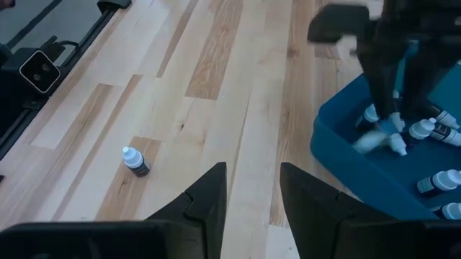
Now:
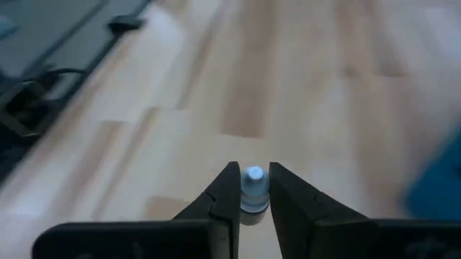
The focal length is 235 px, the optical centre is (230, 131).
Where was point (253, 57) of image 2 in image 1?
[220, 36]
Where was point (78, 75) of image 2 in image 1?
[74, 48]
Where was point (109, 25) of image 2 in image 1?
[100, 3]
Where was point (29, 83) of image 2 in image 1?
[37, 52]
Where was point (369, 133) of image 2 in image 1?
[296, 99]
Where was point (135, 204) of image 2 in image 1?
[123, 142]
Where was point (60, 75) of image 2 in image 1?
[62, 46]
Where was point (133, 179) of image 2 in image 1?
[122, 126]
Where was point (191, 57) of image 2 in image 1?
[169, 34]
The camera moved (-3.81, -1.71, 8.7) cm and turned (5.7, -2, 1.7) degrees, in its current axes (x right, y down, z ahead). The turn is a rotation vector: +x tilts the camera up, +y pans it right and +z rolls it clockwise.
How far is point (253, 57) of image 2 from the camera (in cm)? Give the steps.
Same point in image 1: (220, 36)
Lens distortion: small
With the camera's turn undone = (220, 36) rotated by (-5.7, 2, -1.7) degrees = (226, 63)
Shift in x = 226 − 253 = -27 px
Pixels from centre = 226 − 230 = -4 px
Depth = (focal length × move right − pixels from centre × move ahead) ÷ shift = (235 × (-3.81) − (-4) × 8.7) ÷ (-27) = (-895.35 − (-34.8)) ÷ (-27) = -860.55 ÷ (-27) = 31.9 cm
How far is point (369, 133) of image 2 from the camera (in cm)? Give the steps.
Same point in image 1: (296, 99)
Lens distortion: small
With the camera's turn undone = (296, 99) rotated by (-5.7, 2, -1.7) degrees = (304, 120)
Shift in x = 304 − 369 = -65 px
Pixels from centre = 304 − 230 = 74 px
Depth = (focal length × move right − pixels from centre × move ahead) ÷ shift = (235 × (-3.81) − 74 × 8.7) ÷ (-65) = (-895.35 − 643.8) ÷ (-65) = -1539.15 ÷ (-65) = 23.7 cm
